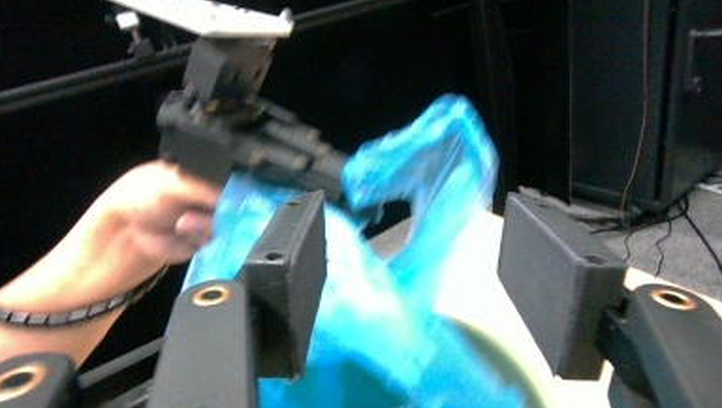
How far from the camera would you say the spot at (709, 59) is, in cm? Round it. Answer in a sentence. The camera is 135 cm from the spot at (709, 59).
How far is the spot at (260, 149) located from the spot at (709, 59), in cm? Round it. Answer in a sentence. That's roughly 175 cm.
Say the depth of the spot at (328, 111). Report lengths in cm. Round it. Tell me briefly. Somewhere near 124 cm.
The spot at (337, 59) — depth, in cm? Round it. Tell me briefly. Somewhere near 120 cm.
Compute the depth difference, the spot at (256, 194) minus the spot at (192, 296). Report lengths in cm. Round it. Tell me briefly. 15 cm more distance.
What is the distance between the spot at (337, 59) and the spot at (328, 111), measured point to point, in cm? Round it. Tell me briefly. Just about 15 cm.
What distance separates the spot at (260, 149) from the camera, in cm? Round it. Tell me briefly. Looks like 21 cm.
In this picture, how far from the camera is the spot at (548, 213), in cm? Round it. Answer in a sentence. It's roughly 9 cm from the lens.
